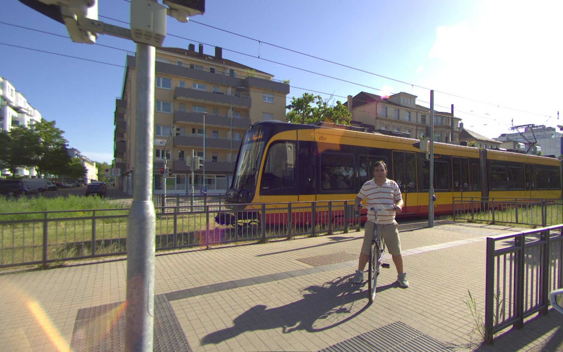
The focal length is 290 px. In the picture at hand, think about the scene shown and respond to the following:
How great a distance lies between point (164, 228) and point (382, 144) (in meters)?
8.02

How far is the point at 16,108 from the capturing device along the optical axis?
78647mm

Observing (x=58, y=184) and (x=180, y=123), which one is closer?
(x=180, y=123)

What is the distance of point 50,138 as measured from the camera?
191 ft

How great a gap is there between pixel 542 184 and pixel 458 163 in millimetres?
10408

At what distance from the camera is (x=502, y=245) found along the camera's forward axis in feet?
20.8

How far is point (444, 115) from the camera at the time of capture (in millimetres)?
62102

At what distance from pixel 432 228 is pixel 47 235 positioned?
1088 cm

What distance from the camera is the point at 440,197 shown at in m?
12.7

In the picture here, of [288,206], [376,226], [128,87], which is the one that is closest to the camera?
[128,87]

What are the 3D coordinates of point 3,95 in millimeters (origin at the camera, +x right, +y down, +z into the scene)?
(-66160, -18809, 68318)

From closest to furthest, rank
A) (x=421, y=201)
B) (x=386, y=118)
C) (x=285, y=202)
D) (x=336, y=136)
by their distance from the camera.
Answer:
(x=285, y=202)
(x=336, y=136)
(x=421, y=201)
(x=386, y=118)

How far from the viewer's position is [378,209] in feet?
13.1

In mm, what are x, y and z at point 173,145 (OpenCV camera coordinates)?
(-13313, -3793, 34952)

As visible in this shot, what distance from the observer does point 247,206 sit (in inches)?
307

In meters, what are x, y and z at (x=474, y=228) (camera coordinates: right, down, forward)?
(5.62, 1.41, 8.49)

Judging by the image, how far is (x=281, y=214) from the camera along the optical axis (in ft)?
27.6

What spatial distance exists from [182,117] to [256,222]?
2935 cm

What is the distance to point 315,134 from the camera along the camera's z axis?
9.10 meters

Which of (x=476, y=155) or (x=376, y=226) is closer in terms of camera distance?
(x=376, y=226)

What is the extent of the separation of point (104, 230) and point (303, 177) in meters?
5.96

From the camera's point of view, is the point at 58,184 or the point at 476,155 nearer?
the point at 476,155

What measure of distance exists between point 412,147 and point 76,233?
1194 centimetres
